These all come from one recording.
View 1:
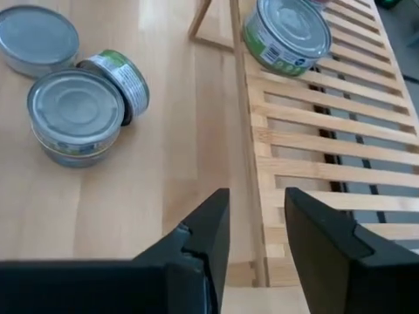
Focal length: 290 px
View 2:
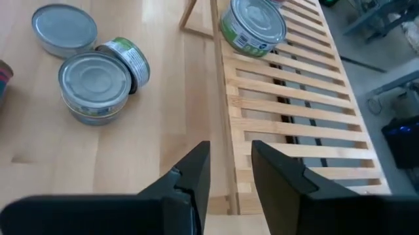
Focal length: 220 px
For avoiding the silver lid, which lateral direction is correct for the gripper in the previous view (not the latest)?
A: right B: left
A: right
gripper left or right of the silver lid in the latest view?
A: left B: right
B: right
